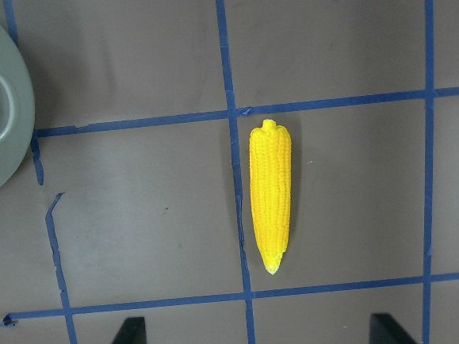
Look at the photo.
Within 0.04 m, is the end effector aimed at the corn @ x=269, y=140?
no

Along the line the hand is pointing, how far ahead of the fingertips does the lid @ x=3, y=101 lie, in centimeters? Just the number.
19.5

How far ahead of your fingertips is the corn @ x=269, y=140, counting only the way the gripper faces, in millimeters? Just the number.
255

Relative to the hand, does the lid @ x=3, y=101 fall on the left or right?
left

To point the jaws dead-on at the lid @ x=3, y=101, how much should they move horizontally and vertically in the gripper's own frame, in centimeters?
left 22.5, up 12.3

